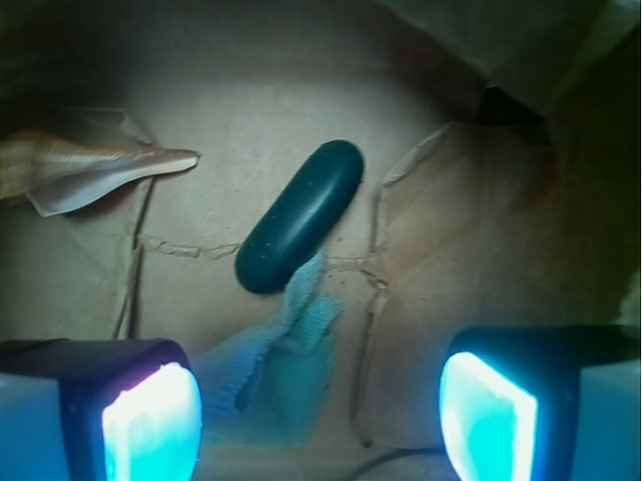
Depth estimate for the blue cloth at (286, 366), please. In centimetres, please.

13.4 centimetres

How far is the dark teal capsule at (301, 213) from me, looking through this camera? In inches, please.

5.0 inches

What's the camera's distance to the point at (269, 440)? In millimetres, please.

140 millimetres

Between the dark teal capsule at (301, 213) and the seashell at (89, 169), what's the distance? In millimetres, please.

84 millimetres

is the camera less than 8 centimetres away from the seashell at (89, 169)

No

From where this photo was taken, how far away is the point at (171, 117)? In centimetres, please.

13.9 centimetres

